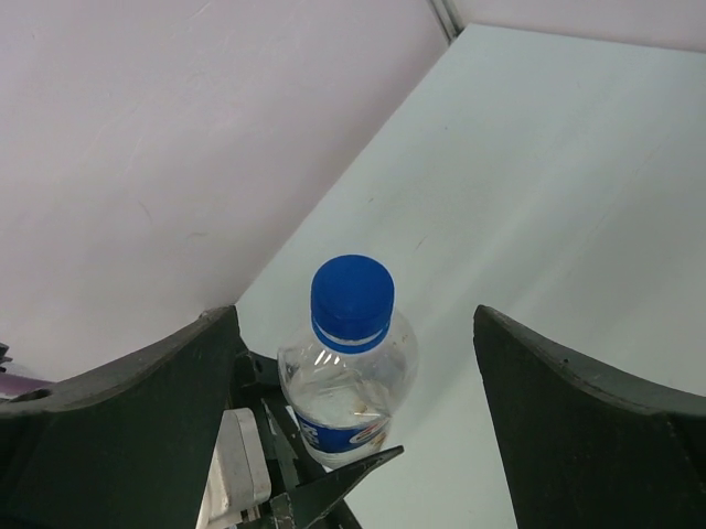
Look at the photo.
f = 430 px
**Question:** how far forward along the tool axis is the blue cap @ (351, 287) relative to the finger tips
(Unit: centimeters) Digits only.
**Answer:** 1.4

